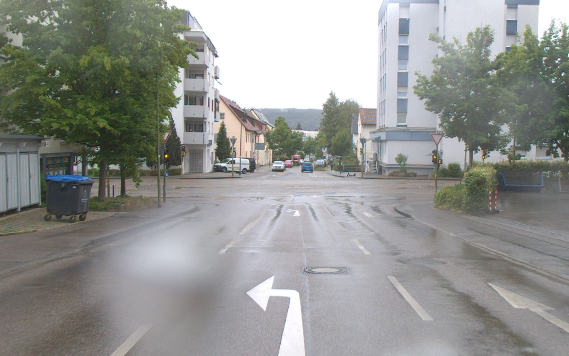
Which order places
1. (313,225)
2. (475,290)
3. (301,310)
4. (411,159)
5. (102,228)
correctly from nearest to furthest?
(301,310) < (475,290) < (102,228) < (313,225) < (411,159)

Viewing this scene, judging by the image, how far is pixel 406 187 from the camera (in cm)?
4903

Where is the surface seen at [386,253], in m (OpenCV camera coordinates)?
(2.07, 1.46, 12.51)

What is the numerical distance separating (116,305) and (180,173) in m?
59.4

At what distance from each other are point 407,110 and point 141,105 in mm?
46591

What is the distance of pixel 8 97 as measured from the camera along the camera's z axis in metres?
22.8

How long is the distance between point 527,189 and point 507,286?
23.2 m

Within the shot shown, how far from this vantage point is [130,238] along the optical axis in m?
15.2

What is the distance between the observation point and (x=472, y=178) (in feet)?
77.3

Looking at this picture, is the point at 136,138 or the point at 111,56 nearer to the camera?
the point at 111,56

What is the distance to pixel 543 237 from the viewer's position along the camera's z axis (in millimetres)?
14810

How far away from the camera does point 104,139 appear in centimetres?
2587

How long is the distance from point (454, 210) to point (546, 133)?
15.6 metres

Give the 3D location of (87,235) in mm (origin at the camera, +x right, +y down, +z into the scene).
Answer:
(-4604, 1287, 14778)

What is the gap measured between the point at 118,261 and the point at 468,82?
23.0m

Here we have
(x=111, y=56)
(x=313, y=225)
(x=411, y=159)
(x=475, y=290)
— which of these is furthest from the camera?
(x=411, y=159)

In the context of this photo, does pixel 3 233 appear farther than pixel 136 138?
No

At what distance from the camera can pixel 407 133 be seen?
67626 mm

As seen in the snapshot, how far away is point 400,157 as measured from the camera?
63820 mm

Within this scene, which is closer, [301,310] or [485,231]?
[301,310]

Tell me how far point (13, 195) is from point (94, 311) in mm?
13643

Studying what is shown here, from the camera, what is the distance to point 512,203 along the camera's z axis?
25090 millimetres

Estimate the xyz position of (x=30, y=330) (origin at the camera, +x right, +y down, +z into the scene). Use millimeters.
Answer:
(-2529, 1450, 6323)
